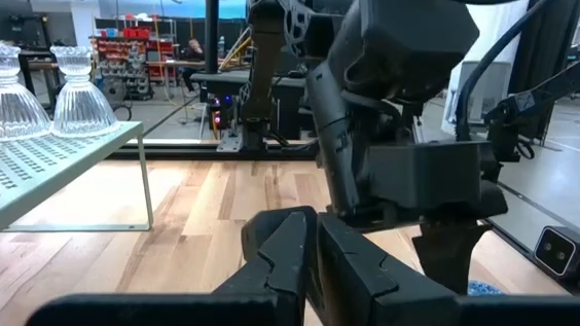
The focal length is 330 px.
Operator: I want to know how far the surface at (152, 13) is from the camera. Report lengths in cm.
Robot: about 334.7 cm
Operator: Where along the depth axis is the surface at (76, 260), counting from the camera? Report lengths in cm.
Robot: about 36.2 cm
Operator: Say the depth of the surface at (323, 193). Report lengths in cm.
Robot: about 55.9 cm
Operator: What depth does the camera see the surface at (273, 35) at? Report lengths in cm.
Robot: about 52.8 cm
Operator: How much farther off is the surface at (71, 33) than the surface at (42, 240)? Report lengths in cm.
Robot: about 279.8 cm
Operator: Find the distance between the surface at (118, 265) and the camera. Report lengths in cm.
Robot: about 35.3 cm
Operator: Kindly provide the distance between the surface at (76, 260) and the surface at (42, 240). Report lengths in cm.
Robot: about 7.5 cm
